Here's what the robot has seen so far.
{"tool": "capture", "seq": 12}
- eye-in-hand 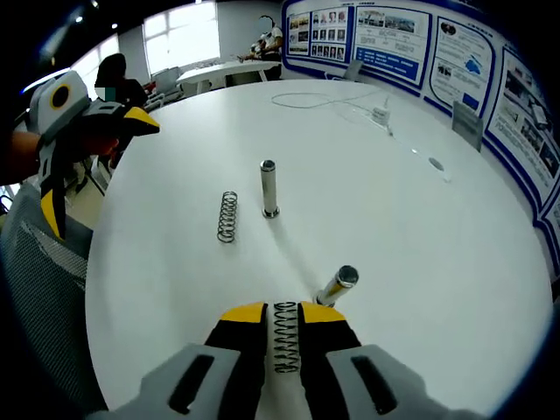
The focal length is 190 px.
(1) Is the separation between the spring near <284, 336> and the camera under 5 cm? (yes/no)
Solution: No
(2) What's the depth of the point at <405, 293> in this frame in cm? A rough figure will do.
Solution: 13 cm
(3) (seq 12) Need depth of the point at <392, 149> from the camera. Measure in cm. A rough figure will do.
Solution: 28 cm
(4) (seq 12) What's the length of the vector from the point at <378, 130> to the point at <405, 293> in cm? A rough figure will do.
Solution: 33 cm
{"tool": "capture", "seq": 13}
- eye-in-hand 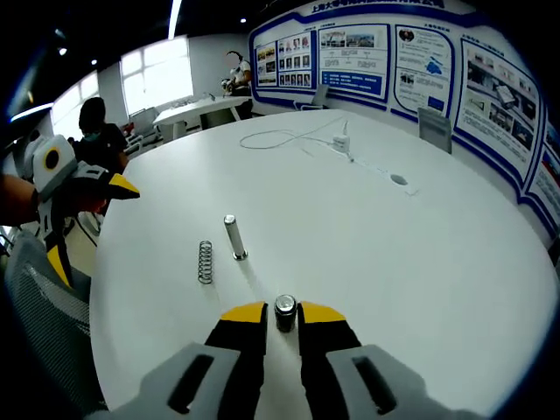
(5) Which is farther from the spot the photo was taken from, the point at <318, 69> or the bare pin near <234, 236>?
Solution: The point at <318, 69>
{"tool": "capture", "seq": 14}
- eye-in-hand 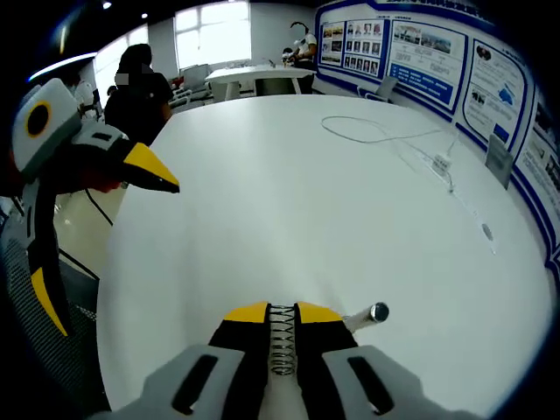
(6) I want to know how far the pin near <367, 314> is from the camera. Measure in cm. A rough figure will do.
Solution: 8 cm
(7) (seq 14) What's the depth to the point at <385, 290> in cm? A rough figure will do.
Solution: 14 cm
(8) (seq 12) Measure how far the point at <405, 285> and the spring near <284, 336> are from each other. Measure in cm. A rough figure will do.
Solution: 11 cm
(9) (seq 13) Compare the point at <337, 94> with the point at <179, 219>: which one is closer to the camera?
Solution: The point at <179, 219>
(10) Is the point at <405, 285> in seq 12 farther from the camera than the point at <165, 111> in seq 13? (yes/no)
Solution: No
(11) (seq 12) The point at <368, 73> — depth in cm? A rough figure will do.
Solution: 175 cm
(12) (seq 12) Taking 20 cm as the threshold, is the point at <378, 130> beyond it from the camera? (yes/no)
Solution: Yes
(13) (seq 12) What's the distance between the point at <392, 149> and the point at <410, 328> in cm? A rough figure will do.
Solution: 29 cm
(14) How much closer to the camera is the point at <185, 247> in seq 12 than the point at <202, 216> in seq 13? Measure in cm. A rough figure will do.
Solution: 10 cm
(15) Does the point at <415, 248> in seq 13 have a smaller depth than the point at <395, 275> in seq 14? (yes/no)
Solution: No
